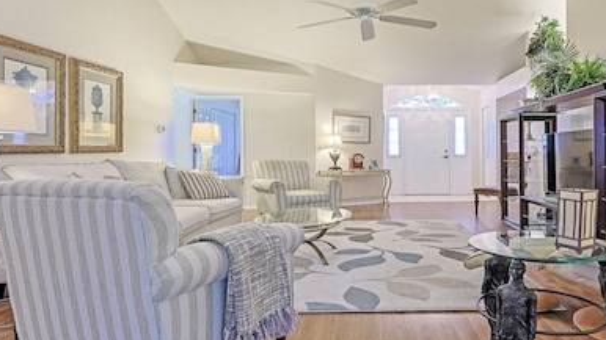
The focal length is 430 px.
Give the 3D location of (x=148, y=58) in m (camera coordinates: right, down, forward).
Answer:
(-1.98, -1.49, 6.14)

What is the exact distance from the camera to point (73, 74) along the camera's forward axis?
4.71 metres

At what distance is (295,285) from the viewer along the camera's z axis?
3300mm

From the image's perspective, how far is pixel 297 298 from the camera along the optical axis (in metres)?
3.02

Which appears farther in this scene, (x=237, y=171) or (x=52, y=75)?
(x=237, y=171)

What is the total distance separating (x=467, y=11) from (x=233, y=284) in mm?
5265

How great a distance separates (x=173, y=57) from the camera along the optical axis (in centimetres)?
685

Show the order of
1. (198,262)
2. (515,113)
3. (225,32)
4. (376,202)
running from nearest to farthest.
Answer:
(198,262) → (515,113) → (225,32) → (376,202)

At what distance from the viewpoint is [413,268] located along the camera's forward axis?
3.53 m

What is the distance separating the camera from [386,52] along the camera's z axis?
6958 mm

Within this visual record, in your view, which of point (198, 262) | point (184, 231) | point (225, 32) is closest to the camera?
point (198, 262)

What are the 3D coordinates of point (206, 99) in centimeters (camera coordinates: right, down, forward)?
(-156, -121, 768)

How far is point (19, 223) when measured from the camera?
74.7 inches

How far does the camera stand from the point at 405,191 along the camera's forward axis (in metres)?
9.40

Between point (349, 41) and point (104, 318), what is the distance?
5714 millimetres

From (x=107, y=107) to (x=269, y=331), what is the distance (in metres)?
4.08

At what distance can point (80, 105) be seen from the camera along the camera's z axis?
4.85 m

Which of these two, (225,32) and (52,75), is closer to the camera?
(52,75)

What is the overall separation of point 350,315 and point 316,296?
401 millimetres

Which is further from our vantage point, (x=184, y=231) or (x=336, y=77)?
(x=336, y=77)

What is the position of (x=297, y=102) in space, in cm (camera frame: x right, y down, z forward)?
(-5, -117, 755)

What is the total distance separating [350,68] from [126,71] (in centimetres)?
360

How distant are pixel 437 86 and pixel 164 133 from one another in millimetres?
5840
